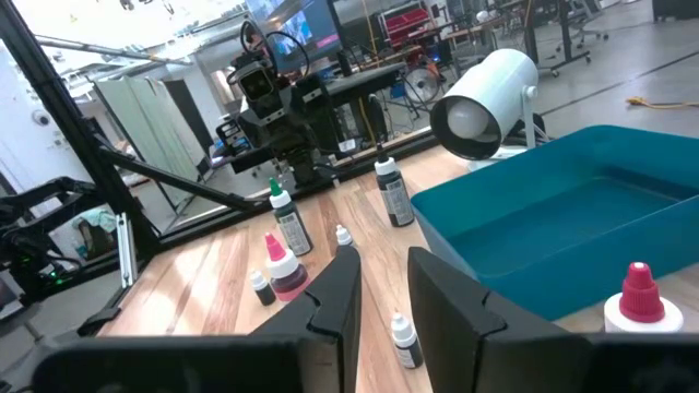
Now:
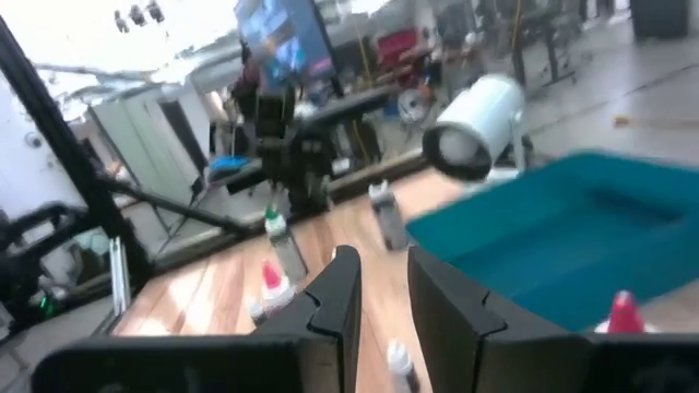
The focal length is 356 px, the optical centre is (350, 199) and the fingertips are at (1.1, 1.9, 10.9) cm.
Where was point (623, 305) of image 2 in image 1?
[638, 276]
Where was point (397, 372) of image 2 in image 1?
[400, 343]
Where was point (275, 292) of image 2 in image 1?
[279, 264]
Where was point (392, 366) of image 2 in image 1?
[396, 337]
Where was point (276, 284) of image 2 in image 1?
[280, 257]
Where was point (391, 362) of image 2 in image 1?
[395, 334]
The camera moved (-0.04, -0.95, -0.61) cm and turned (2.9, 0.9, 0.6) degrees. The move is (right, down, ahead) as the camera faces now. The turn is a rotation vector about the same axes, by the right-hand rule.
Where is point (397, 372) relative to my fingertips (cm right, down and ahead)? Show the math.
In image 1: (400, 343)
Lens distortion: small
With the camera's turn undone = (400, 343) rotated by (-2.9, -0.9, -0.6) degrees = (397, 364)
Shift in y = 364 − 372 = -8 px, too small to triangulate
Estimated depth ≈ 27.6 cm
Right of the camera ≈ 3.6 cm
Down from the camera ≈ 13.6 cm
From the fingertips = (right, down, depth) − fingertips = (3.6, 13.6, 27.6) − (1.1, 1.9, 10.9) = (2.5, 11.7, 16.7) cm
Between the fingers? no
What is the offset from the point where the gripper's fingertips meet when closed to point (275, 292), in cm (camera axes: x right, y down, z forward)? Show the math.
In image 1: (279, 264)
Lens distortion: small
With the camera's turn undone = (279, 264) rotated by (-2.9, -0.9, -0.6) degrees = (273, 284)
Shift in y = 284 − 292 = -8 px, too small to triangulate
Estimated depth ≈ 31.7 cm
Right of the camera = (x − centre x) × depth ÷ focal length = (275 − 350) × 31.7 ÷ 356 = -6.7 cm
Down from the camera = (y − centre y) × depth ÷ focal length = (292 − 199) × 31.7 ÷ 356 = 8.3 cm
From the fingertips = (right, down, depth) − fingertips = (-6.7, 8.3, 31.7) − (1.1, 1.9, 10.9) = (-7.8, 6.4, 20.8) cm
Between the fingers? no
